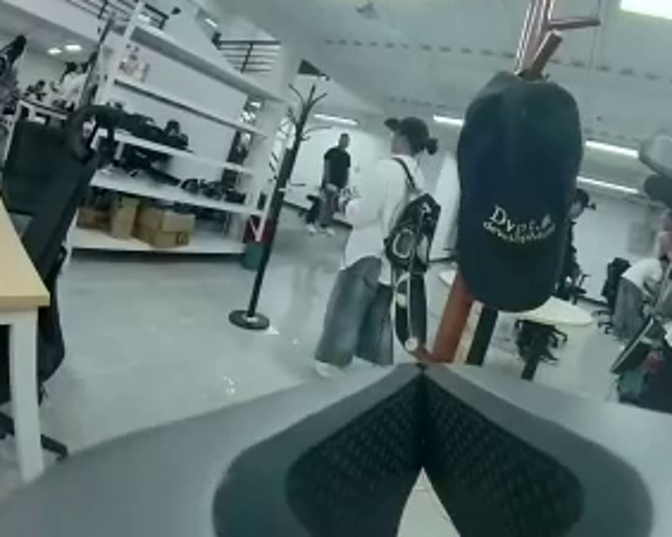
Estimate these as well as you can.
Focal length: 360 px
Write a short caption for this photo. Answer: A cap hangs on a stand in a busy indoor workspace with people, shelves and desks.
What's the distance to the cap at (518, 187) from the camera position in feet? Answer: 1.0 ft
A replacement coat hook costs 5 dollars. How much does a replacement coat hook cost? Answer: A replacement coat hook costs 5 dollars.
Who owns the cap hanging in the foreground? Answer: I can't tell from the photo who owns the cap.
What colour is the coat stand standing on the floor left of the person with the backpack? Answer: The coat stand is black.
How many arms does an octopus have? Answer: Eight arms
